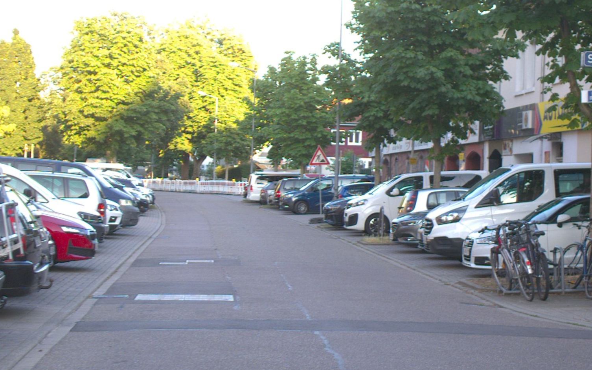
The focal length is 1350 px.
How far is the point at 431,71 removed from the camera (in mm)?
33700

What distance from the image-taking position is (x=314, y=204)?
62955 millimetres

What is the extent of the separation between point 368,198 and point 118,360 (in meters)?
29.5

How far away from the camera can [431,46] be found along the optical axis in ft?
114

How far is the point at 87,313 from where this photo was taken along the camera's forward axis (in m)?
16.0

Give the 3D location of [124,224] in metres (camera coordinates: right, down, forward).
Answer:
(-4.35, 1.00, 34.04)

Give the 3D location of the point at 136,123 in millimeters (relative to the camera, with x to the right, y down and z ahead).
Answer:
(-7840, -2999, 65871)

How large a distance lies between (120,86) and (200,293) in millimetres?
47944

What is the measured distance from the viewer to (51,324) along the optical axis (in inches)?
569

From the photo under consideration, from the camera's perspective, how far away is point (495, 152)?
5275 centimetres

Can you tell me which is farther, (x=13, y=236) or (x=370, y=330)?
(x=370, y=330)

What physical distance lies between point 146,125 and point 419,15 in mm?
34356

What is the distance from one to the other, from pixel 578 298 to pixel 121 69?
51027 mm

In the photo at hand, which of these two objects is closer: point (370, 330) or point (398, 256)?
point (370, 330)

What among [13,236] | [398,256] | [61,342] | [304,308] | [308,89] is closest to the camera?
[13,236]

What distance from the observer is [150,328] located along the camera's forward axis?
14.3m

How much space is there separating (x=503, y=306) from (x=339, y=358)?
6.81 metres

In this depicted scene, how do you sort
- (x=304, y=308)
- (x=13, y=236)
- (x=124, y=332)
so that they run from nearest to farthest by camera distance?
(x=13, y=236), (x=124, y=332), (x=304, y=308)

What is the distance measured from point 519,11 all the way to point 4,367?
13.0 meters

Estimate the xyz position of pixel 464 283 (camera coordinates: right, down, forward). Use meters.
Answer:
(2.80, 1.63, 22.51)

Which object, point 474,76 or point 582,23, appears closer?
point 582,23

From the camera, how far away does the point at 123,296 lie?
1840 cm

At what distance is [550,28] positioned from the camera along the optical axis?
20.1 m
